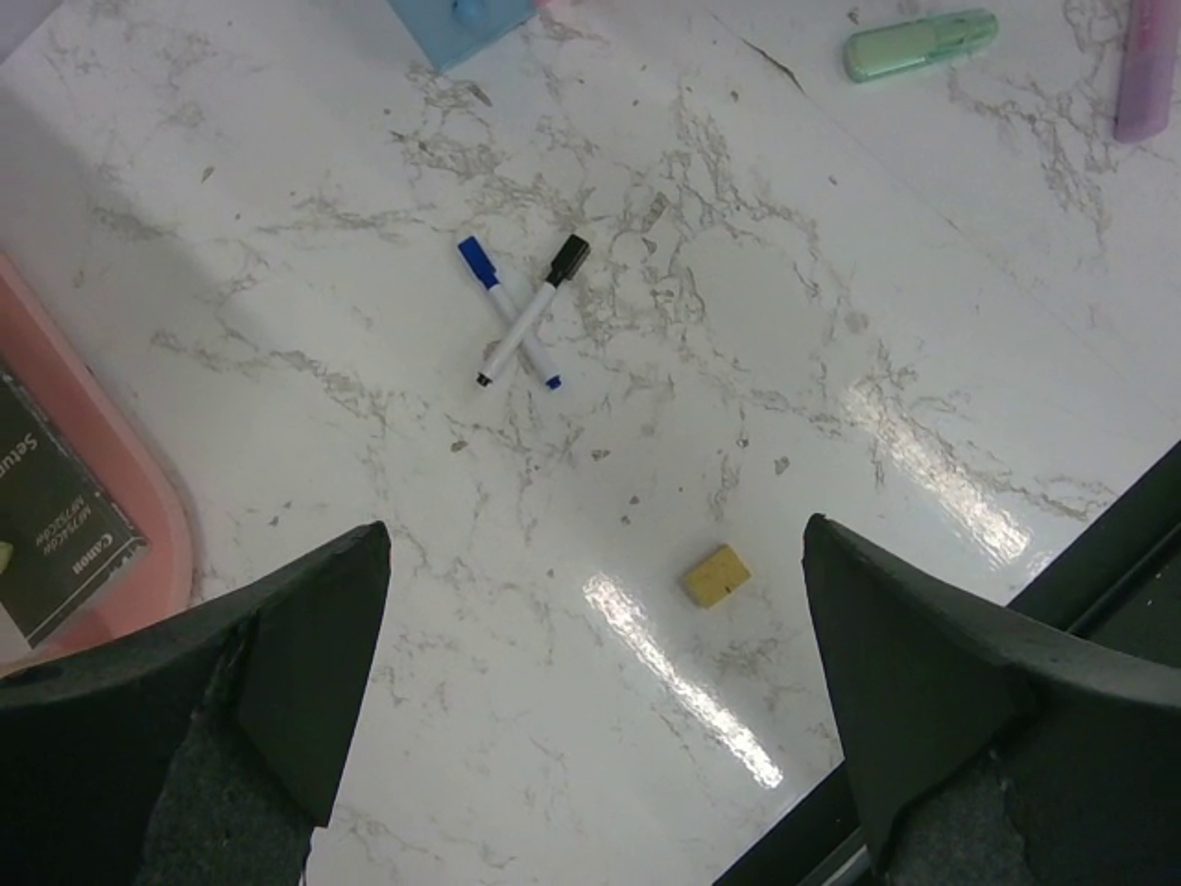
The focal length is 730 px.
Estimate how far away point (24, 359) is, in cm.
43.9
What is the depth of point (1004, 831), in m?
0.076
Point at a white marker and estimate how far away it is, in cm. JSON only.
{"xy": [567, 259], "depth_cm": 42.5}
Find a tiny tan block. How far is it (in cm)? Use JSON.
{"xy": [724, 573], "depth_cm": 40.1}
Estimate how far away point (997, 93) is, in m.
0.416
